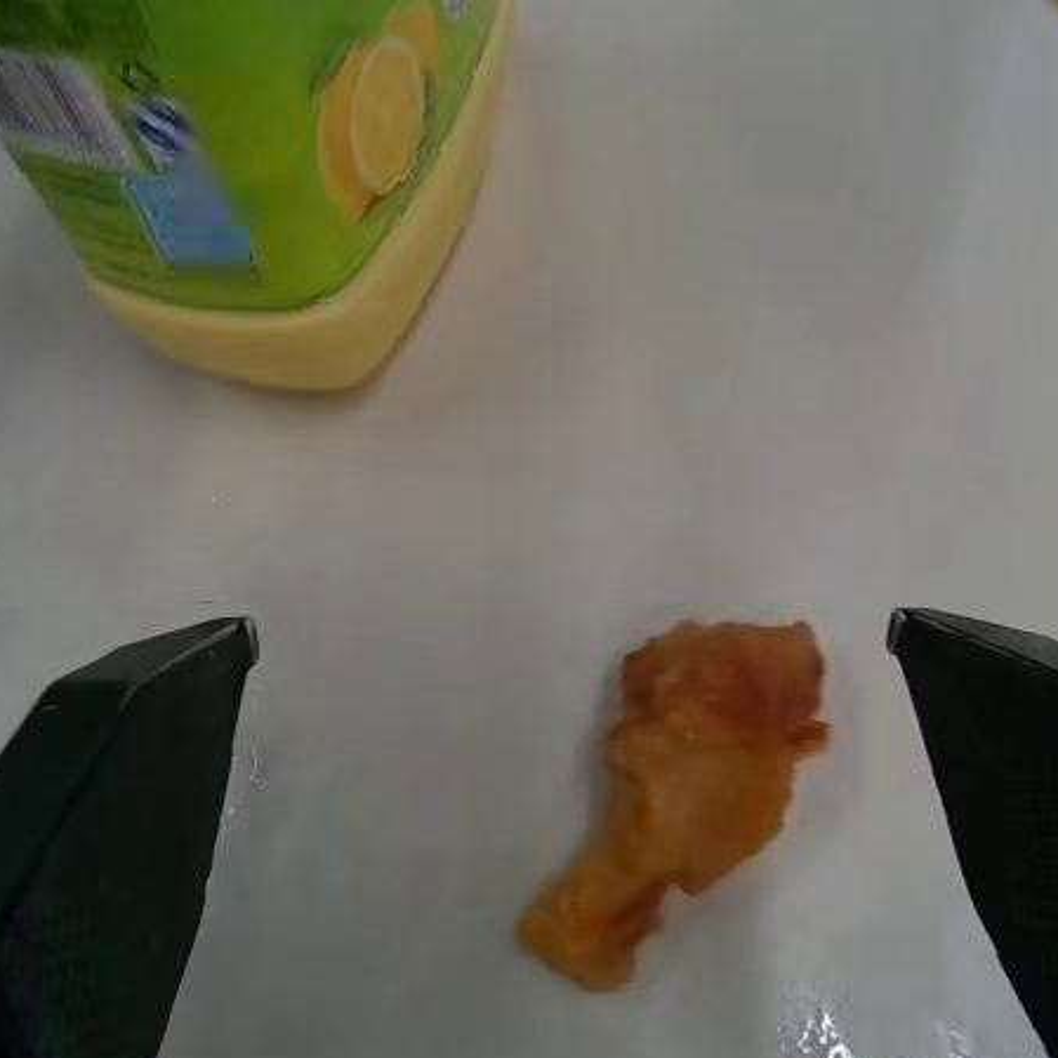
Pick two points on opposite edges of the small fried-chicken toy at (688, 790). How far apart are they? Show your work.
True size: about 6.7 cm
Edge pixels: (609, 991), (754, 626)
Size in pixels = sqrt((754 - 609)^2 + (991 - 626)^2) = 393 px
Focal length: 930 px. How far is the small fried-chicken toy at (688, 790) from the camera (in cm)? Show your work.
Distance = focal length * true size / size in pixels = 930 * 6.7 / 393 = 15.9 cm
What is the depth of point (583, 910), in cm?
15.5
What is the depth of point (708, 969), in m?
0.154
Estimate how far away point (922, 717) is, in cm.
10.0
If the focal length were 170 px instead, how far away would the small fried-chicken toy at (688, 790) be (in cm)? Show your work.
Distance = focal length * true size / size in pixels = 170 * 6.7 / 393 = 2.9 cm
